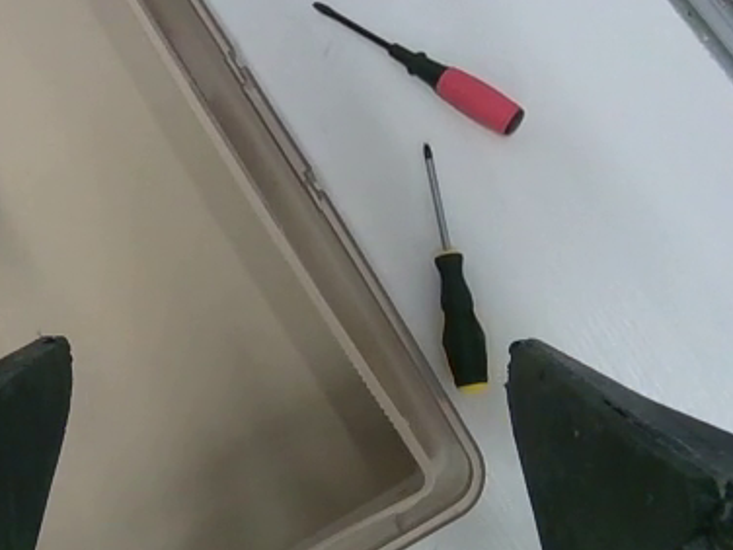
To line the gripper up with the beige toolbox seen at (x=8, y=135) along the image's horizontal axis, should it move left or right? Left.
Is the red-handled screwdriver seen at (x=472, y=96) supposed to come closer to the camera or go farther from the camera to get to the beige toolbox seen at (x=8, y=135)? Closer.
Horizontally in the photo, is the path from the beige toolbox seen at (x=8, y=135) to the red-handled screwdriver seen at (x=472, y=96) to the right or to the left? Right.
